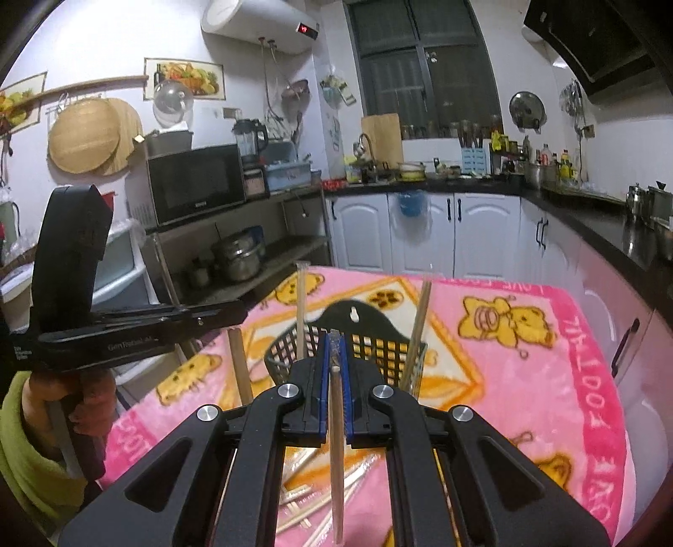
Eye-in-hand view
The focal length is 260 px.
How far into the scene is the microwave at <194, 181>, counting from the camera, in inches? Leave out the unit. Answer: 32.8
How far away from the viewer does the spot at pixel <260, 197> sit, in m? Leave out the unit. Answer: 1.212
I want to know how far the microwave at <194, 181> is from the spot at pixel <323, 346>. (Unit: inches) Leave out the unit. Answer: 38.4
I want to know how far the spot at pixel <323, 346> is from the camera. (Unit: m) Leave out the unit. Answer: 0.110
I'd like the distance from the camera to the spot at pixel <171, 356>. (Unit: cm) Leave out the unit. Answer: 87.9
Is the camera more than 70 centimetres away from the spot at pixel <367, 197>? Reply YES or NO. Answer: YES.
